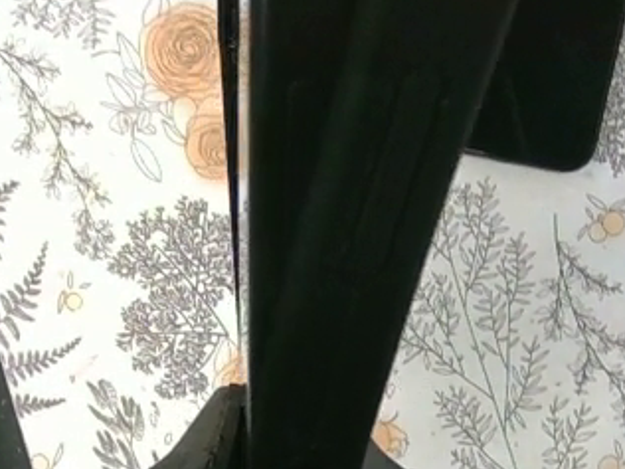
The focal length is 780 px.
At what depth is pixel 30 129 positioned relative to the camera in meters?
0.33

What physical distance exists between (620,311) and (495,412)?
6.8cm

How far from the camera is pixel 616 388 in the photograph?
0.33 m

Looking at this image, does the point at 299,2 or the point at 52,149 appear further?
the point at 52,149

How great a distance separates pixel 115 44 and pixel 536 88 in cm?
17.6

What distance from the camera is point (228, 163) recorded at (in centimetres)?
33.1

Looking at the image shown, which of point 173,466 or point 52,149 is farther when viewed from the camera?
point 52,149

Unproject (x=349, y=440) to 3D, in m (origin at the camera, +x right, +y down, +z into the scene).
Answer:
(0.004, 0.020, 0.075)

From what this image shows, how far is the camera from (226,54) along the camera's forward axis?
331 mm

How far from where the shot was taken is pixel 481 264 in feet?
1.09

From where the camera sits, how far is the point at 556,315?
0.33 m

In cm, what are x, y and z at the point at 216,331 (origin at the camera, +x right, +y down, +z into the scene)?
(-4.1, 4.2, 33.0)

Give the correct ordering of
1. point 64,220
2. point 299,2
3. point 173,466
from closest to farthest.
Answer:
point 299,2 < point 173,466 < point 64,220

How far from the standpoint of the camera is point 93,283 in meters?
0.33

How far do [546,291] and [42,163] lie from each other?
0.22 metres

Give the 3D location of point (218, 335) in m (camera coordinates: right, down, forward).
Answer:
(-0.040, 0.043, 0.330)

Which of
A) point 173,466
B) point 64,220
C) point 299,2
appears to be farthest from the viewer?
point 64,220

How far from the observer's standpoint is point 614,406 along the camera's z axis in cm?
33.3

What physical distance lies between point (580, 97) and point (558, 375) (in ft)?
0.38

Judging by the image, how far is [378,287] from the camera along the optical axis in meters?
0.07

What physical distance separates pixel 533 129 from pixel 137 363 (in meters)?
0.19

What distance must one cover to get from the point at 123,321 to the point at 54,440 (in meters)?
0.06
